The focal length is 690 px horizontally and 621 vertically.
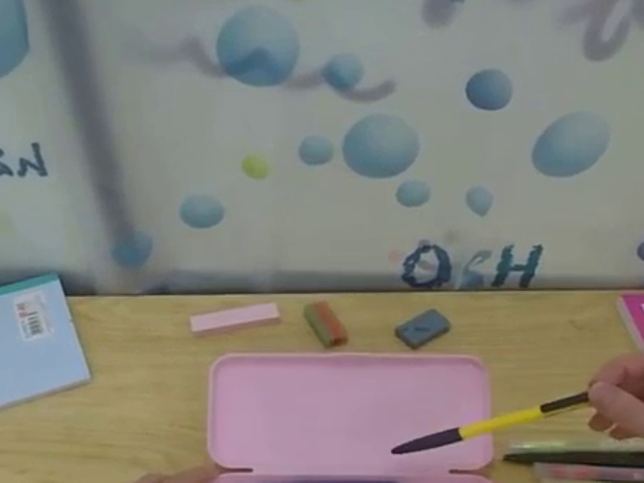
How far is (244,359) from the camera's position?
19.69 inches

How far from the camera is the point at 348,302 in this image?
638 mm

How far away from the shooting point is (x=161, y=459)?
1.605 ft

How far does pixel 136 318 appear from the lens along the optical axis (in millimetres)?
597

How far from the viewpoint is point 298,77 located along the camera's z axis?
517 millimetres

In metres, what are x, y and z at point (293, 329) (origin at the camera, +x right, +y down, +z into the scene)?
(-0.025, 0.086, 0.599)

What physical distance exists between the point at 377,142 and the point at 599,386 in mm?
266

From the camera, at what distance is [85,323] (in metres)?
0.59

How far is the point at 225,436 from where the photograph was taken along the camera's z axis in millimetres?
479

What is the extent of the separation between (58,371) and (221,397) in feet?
0.50

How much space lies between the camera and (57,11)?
0.44 metres

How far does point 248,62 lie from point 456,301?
302 millimetres

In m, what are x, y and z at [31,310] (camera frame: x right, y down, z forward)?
(-0.256, 0.067, 0.591)

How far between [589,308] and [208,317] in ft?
1.12

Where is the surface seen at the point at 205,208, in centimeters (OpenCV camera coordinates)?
(-10.1, -3.0, 59.0)

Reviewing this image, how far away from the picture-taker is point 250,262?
623mm

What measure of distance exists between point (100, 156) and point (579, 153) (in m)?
0.37

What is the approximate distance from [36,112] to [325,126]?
214 millimetres
